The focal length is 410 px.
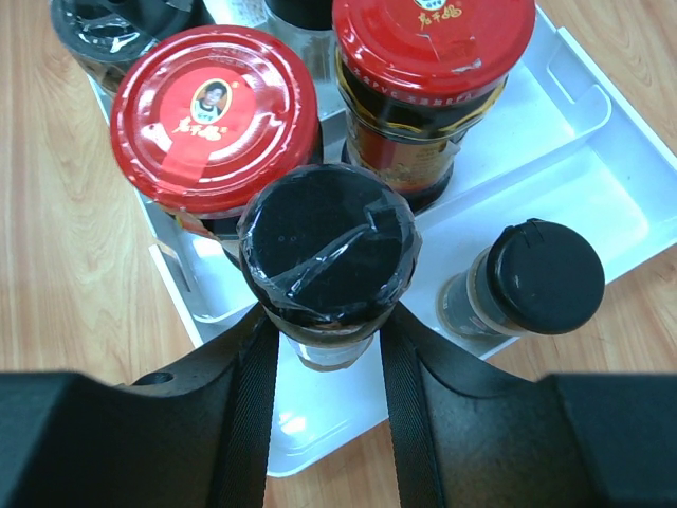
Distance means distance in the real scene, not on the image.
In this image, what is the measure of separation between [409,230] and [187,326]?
15.2 cm

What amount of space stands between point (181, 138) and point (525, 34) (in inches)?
4.38

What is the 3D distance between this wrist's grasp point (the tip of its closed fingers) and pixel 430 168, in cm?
8.6

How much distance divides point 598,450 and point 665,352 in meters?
0.27

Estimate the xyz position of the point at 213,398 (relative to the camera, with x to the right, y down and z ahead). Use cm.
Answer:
(-1.9, 2.3, 6.3)

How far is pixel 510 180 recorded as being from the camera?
0.803ft

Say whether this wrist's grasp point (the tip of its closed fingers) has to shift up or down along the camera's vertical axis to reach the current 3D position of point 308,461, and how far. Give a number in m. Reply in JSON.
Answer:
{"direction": "down", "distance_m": 0.077}

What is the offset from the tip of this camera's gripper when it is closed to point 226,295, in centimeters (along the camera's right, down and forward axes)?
(-6.3, 0.6, 9.7)

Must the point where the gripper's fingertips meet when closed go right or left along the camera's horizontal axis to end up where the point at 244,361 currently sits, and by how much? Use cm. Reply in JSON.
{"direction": "left", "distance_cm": 1.8}

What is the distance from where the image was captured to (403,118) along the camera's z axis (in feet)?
0.48

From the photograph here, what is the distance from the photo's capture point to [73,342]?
0.25 m

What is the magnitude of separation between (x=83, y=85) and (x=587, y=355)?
0.38m

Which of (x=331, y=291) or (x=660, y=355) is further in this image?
(x=660, y=355)

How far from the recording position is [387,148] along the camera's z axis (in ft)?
0.57

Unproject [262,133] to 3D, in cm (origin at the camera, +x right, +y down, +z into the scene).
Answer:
(-2.1, -3.5, 12.2)

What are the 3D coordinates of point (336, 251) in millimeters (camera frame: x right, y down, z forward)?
(1, 0, 88)

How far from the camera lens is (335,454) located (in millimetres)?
229

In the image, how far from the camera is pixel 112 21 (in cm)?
16.4

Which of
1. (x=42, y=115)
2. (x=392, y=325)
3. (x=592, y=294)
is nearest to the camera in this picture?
(x=392, y=325)

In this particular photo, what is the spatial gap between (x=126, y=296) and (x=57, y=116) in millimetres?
145

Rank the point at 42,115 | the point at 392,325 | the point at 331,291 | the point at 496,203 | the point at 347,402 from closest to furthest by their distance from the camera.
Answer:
the point at 331,291, the point at 392,325, the point at 347,402, the point at 496,203, the point at 42,115

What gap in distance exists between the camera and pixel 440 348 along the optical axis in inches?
3.78

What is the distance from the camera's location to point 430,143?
16.4 cm

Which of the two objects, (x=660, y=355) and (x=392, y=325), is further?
(x=660, y=355)

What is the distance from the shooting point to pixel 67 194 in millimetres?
274

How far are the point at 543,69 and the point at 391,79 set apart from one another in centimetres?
19.3

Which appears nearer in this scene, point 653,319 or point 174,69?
point 174,69
